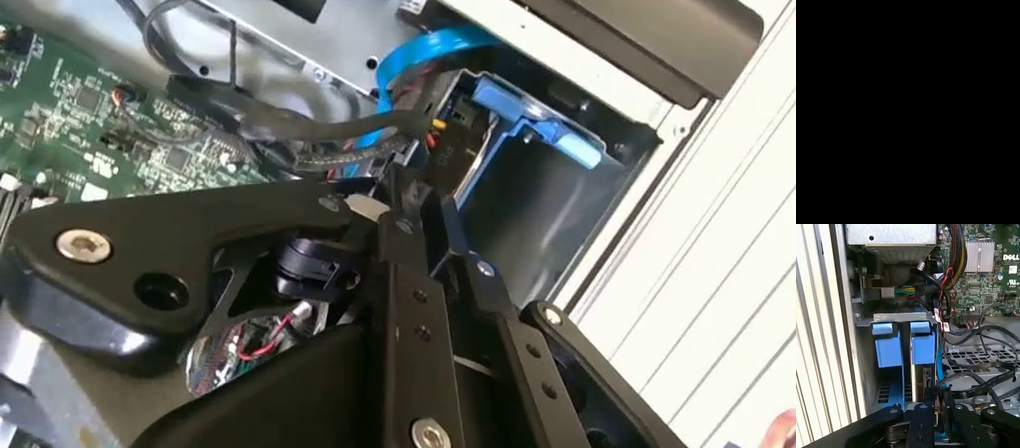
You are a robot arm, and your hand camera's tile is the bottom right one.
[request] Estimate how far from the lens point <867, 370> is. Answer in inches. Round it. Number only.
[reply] 8
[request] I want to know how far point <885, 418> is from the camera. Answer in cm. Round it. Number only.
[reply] 10
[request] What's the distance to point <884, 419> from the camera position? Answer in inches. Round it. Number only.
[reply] 4
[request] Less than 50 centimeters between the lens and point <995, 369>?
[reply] Yes
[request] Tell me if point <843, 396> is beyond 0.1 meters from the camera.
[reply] Yes
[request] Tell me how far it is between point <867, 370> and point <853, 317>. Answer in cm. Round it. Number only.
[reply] 7
